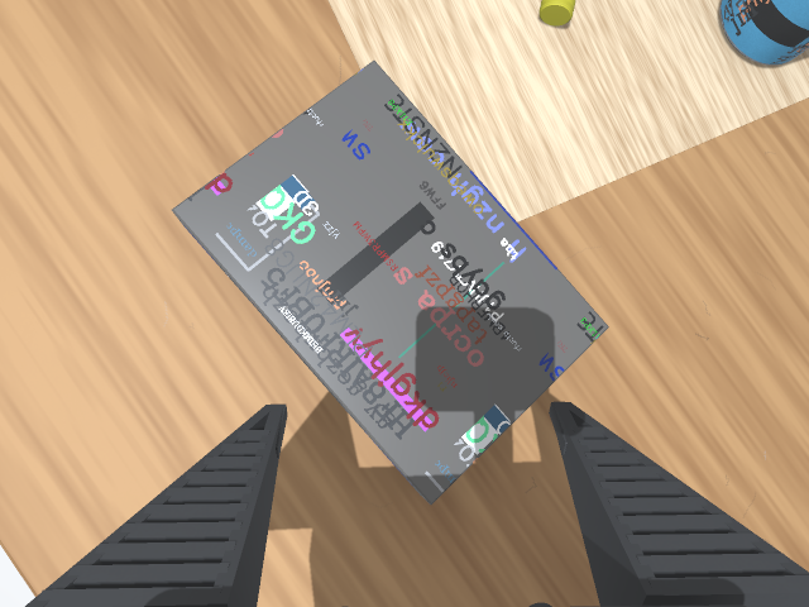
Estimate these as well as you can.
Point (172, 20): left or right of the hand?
left

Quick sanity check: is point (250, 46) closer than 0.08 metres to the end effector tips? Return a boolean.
False

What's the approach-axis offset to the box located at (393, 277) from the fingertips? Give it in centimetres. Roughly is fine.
8

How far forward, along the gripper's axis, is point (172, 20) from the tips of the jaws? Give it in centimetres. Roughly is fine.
17

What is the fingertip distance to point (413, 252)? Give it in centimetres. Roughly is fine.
9

